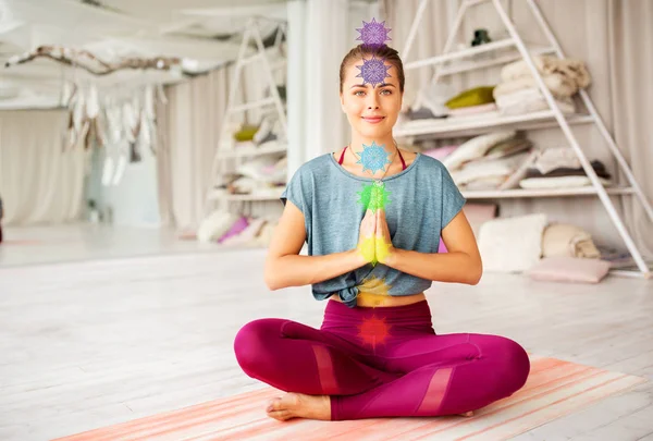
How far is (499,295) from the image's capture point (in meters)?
2.43

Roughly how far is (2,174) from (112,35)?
4.01 feet

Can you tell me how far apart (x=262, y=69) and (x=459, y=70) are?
195 cm

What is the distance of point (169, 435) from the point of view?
1050mm

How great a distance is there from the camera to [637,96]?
313 cm

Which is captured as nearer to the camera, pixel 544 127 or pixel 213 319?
pixel 213 319

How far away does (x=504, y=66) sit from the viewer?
3.39 metres

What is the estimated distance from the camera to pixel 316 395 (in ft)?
3.53

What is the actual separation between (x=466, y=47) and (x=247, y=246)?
6.75 feet

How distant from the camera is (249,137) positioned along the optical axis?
5117 mm

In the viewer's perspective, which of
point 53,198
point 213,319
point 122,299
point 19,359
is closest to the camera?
point 19,359

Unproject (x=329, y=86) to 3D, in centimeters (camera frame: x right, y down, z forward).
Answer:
(2, -95, 440)

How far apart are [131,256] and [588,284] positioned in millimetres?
2599

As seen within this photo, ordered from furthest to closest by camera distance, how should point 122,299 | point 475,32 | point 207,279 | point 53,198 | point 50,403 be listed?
point 53,198, point 475,32, point 207,279, point 122,299, point 50,403

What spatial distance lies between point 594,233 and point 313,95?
212cm

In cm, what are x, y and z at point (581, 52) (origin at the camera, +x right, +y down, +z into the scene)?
(138, -91, 334)

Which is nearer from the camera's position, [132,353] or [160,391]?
[160,391]

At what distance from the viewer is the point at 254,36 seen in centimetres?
491

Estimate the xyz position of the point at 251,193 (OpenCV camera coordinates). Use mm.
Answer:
(-601, -220, 4984)

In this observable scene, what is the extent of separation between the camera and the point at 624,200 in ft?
10.4

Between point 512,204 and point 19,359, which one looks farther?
point 512,204

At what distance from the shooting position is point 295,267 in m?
1.07

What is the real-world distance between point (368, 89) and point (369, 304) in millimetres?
387
